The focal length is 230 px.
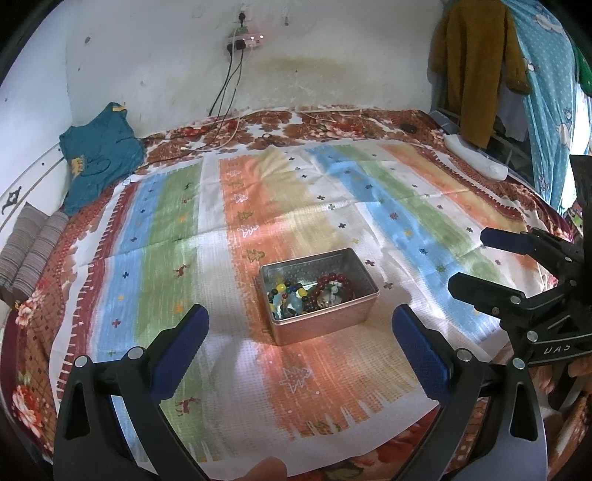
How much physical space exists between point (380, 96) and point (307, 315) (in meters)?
1.299

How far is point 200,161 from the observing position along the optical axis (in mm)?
693

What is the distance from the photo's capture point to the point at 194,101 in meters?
0.838

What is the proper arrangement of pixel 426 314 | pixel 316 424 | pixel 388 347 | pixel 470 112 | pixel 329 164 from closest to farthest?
pixel 316 424 < pixel 388 347 < pixel 426 314 < pixel 329 164 < pixel 470 112

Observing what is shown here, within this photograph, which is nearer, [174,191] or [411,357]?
[411,357]

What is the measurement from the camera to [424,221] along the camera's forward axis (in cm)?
49.3

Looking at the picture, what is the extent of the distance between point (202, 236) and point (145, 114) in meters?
0.911

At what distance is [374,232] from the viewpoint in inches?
17.90

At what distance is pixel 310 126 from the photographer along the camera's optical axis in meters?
0.920

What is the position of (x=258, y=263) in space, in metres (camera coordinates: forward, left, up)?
(0.394, 0.074, -0.033)

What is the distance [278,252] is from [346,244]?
130mm

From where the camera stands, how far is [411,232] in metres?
0.462

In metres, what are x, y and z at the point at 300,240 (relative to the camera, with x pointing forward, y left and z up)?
(0.440, 0.000, 0.008)

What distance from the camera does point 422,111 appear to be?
1.050 meters

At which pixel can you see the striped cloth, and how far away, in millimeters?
(177,236), 429 millimeters

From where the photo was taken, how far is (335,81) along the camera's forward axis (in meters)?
0.947

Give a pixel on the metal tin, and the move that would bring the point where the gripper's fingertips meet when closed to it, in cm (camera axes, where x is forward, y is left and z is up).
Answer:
[326,322], offset (14.2, -3.3, -6.3)

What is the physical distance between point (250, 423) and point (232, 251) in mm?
295

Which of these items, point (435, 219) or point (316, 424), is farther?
point (435, 219)
